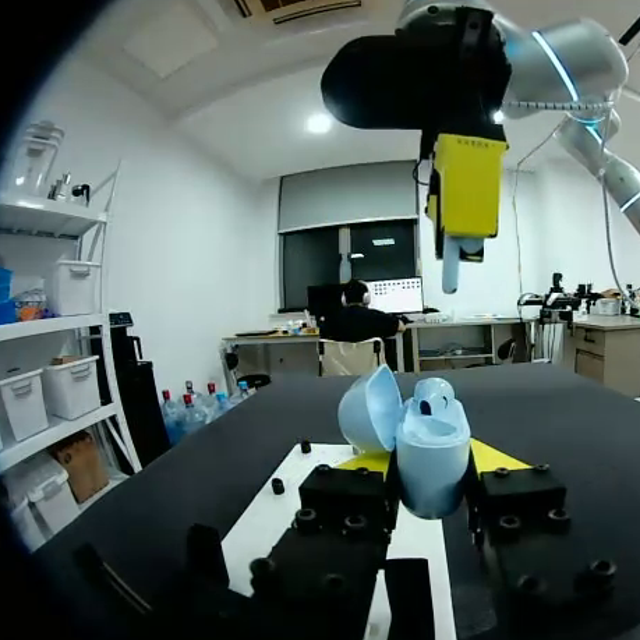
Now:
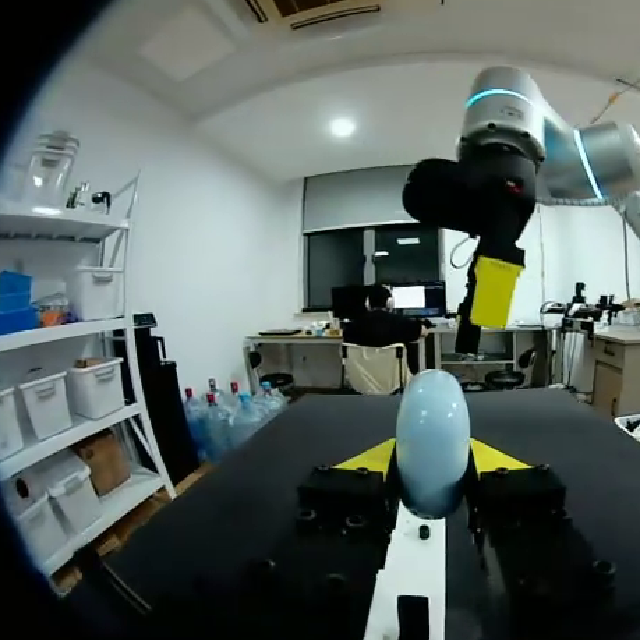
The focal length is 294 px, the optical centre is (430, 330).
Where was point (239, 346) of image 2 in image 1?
[215, 348]
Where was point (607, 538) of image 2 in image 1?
[626, 488]
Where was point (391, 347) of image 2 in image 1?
[368, 342]
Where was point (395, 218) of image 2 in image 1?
[370, 215]
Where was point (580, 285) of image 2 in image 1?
[557, 275]
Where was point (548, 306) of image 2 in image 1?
[526, 297]
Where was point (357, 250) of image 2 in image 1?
[333, 249]
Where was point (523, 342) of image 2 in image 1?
[502, 334]
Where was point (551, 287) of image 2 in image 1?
[528, 281]
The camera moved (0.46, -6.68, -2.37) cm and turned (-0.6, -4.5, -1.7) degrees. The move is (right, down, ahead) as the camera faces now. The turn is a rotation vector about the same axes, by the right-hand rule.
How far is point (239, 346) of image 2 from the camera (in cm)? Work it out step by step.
In image 1: (215, 348)
Lens distortion: too large to triangulate
Depth by eye: about 224.2 cm
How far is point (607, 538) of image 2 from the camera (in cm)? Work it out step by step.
In image 1: (626, 488)
Lens distortion: too large to triangulate
Depth by eye: about 19.7 cm
